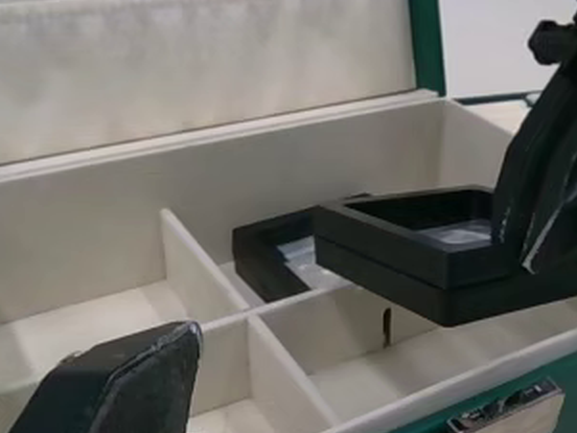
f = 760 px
| the display case at (455, 250) distance from viewpoint | 0.182 metres |
| far object the spot at (422, 432) vs the spot at (376, 386) | The spot at (376, 386) |
| sensor-to-spot at (401, 161) distance | 0.342 metres |
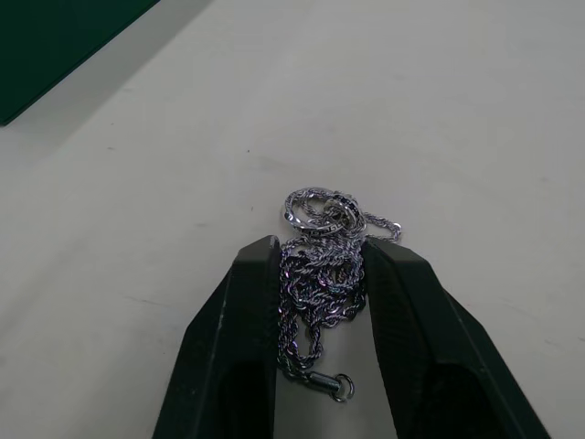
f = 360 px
| the spot at (239, 260) distance from viewpoint | 0.076 metres |
| far object the spot at (351, 149) vs the spot at (37, 305) | The spot at (351, 149) |
| sensor-to-spot at (127, 73) distance | 0.148 metres |
